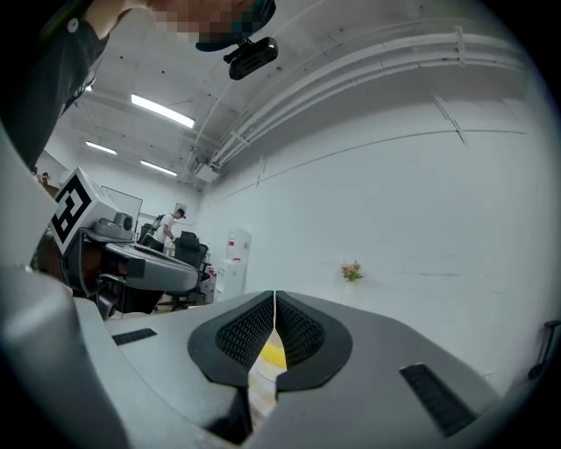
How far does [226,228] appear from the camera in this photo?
2395mm

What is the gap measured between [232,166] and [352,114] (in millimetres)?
2774

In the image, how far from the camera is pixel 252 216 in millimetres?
1888

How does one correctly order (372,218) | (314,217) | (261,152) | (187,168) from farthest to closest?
(187,168), (261,152), (314,217), (372,218)

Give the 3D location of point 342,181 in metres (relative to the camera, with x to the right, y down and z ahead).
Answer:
(0.567, -0.379, 1.093)

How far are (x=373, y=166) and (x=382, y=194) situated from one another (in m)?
0.271

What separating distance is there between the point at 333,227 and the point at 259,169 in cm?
158.4

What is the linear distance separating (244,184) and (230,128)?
1124 millimetres

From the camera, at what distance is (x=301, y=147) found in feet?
5.093

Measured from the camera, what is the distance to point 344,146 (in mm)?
1150

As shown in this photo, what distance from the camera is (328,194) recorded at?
45.79 inches

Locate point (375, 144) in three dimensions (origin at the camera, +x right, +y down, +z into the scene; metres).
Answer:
(0.867, -0.720, 0.928)

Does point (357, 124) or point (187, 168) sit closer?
point (357, 124)

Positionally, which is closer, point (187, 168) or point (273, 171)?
point (273, 171)

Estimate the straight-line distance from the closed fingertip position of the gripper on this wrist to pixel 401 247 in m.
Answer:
1.004

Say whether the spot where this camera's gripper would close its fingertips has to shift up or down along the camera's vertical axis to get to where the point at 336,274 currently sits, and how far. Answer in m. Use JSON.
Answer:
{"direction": "down", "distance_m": 0.337}

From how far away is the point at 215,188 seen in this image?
351.7cm

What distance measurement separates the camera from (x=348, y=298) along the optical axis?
79.3 cm

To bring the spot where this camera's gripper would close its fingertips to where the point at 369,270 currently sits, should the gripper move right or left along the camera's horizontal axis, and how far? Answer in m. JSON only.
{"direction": "right", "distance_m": 0.640}

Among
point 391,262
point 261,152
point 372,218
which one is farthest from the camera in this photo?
point 261,152

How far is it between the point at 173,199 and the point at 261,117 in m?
4.127

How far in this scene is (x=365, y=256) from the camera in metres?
0.841

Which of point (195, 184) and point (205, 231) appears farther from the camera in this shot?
point (195, 184)

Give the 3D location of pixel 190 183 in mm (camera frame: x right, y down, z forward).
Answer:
(-3176, -1452, 4128)

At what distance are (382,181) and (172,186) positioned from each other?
5.487 meters

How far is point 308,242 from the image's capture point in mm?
1190

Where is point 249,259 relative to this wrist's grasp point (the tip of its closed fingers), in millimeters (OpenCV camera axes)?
(-390, 413, 1600)
